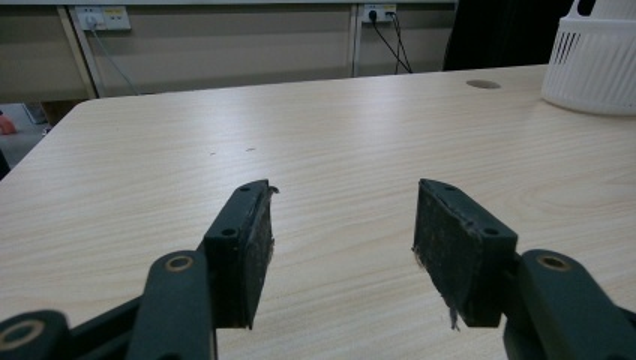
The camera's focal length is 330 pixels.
[request] What's the distance from my viewpoint to the basket at <593, 66>?
a. 9.8 cm
b. 18.6 cm
c. 35.1 cm
d. 5.2 cm
[reply] c.
[request] Let me know whether the spot at <489, 309> is farther from the camera than 3 cm.
a. Yes
b. No
[reply] a.
[request] please estimate depth for the spot at <335, 254>
a. 12.7 cm
b. 18.5 cm
[reply] b.
[request] Relative to the camera, is the spot at <29, 149> farther off than the spot at <573, 71>?
a. No
b. Yes
[reply] b.
